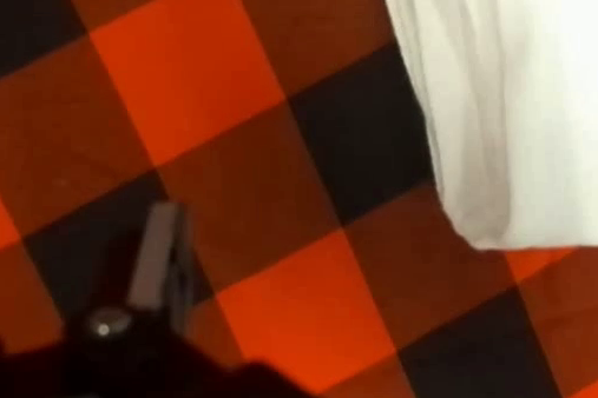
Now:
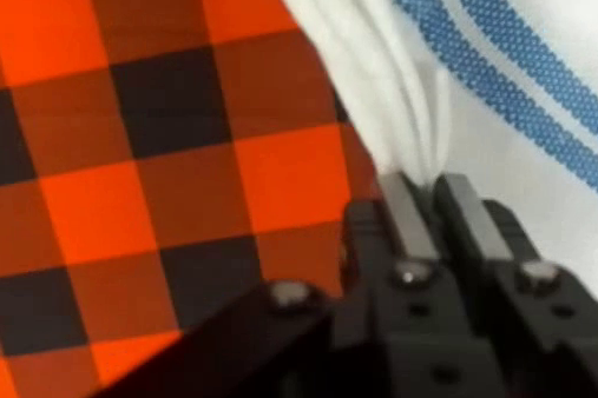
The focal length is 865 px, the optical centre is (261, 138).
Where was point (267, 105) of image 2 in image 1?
out of view
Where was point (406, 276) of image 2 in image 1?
on the gripper
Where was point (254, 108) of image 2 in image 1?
out of view
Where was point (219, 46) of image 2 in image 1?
out of view
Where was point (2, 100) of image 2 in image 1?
out of view
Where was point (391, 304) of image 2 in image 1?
on the gripper
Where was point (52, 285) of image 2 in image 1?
out of view
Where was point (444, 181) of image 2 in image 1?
moved
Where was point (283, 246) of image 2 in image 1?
out of view
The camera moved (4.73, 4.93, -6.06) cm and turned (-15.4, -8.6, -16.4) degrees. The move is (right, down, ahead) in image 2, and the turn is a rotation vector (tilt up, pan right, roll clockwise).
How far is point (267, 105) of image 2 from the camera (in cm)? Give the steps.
Match in image 1: out of view, so can't triangulate
Estimated depth ≈ 32.6 cm
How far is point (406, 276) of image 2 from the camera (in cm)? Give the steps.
Match in image 1: it moves with the camera, so can't triangulate
Estimated depth ≈ 12.9 cm
